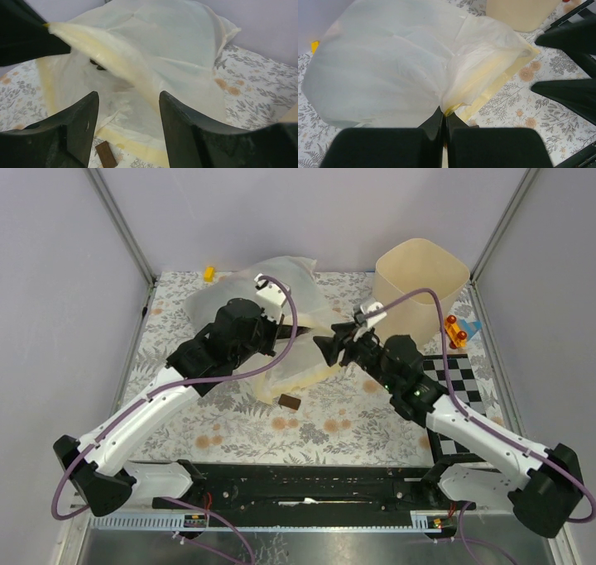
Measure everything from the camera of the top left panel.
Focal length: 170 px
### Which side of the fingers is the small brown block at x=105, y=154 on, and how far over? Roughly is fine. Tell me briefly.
Should be 5 centimetres to the left.

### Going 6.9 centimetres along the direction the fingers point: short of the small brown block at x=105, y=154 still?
No

